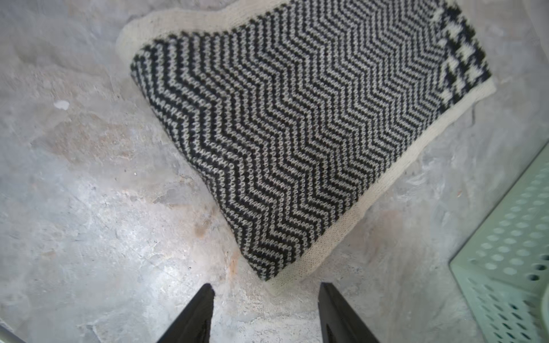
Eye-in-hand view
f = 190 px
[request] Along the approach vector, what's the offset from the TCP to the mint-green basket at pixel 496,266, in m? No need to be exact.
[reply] 0.09 m ahead.
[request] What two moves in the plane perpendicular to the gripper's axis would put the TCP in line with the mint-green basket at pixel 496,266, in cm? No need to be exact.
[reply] The gripper should go 26 cm right and 10 cm down.
